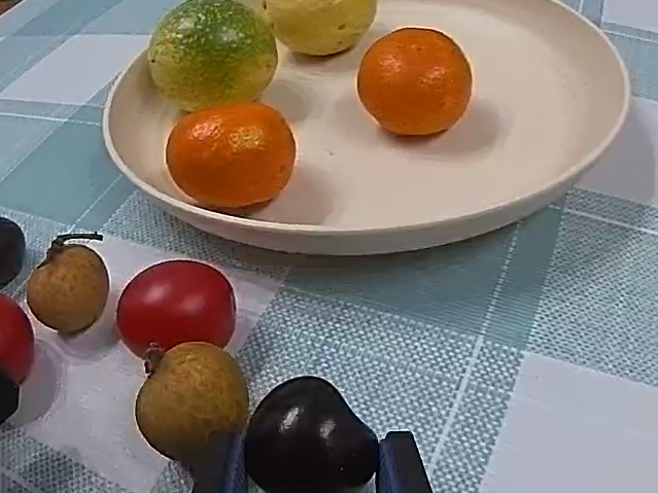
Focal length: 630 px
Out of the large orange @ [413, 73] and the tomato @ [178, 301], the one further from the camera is the large orange.
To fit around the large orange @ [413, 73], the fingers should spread 4 cm.
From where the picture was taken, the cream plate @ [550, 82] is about 23 cm away.
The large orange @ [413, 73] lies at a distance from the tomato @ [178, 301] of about 11 cm.
